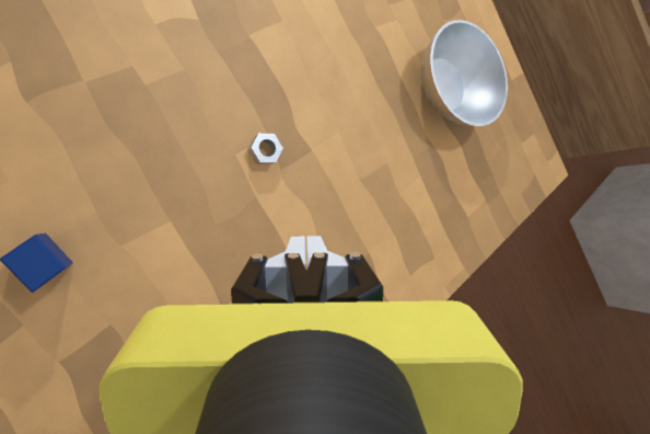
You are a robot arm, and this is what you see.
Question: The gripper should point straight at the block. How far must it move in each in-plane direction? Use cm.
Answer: left by 17 centimeters, down by 2 centimeters

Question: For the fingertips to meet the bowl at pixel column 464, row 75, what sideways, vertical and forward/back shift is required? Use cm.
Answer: right by 20 centimeters, up by 9 centimeters, forward by 31 centimeters

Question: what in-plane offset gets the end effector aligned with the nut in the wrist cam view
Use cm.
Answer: left by 3 centimeters, up by 3 centimeters

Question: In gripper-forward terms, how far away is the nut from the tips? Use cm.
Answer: 16 centimeters

